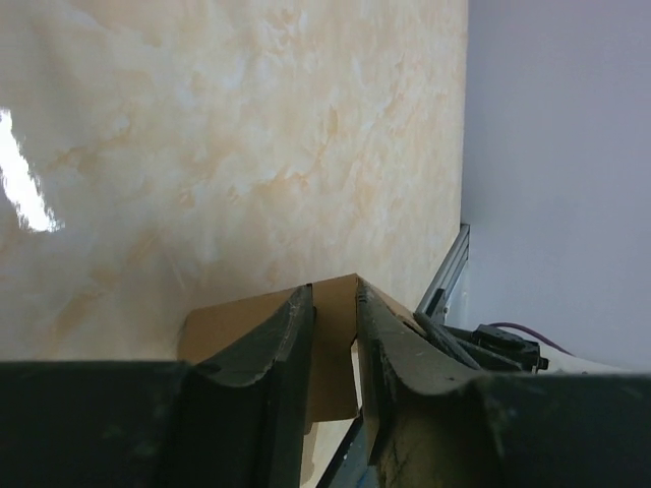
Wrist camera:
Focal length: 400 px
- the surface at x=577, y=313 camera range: 75.2 cm.
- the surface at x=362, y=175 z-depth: 32.4 cm.
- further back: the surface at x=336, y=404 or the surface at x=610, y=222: The surface at x=610, y=222.
